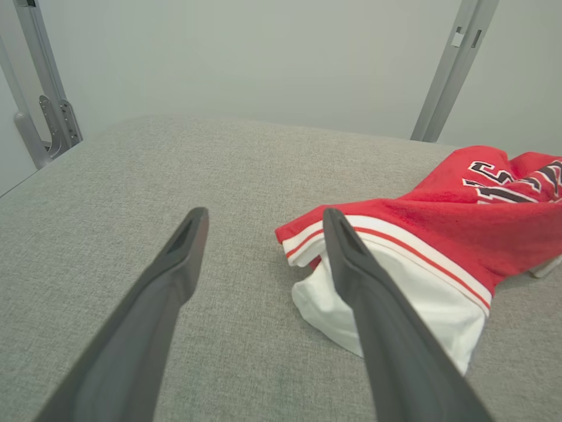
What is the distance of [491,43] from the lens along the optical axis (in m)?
0.58

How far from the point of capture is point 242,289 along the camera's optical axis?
7.69 inches

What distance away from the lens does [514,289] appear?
0.718ft

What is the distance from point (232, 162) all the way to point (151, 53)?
50.0 cm

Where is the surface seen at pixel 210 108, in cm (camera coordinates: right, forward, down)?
(-17.6, 69.9, -25.7)

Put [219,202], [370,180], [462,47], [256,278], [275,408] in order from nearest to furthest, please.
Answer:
[275,408], [256,278], [219,202], [370,180], [462,47]

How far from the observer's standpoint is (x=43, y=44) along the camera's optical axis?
2.059 feet

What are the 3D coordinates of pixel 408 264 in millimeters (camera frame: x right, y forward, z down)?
(71, 168, 30)

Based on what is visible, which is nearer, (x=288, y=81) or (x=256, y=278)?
(x=256, y=278)

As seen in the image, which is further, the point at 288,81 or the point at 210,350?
the point at 288,81

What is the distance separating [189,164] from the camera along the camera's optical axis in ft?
1.00

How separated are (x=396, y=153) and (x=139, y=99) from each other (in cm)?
64.6

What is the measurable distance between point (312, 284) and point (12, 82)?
2.727ft

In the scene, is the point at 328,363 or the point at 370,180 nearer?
the point at 328,363

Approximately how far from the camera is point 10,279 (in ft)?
0.60

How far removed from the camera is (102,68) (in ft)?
2.15

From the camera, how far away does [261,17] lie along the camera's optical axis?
56.6 centimetres

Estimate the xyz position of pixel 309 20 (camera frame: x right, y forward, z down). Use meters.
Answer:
(0.057, 0.566, -0.382)

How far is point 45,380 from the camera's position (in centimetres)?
14.4

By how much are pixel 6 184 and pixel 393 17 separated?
0.94 m

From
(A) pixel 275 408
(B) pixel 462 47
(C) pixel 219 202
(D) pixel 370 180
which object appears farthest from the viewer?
(B) pixel 462 47

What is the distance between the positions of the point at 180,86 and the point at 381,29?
1.503 feet

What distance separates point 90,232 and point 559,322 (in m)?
0.35
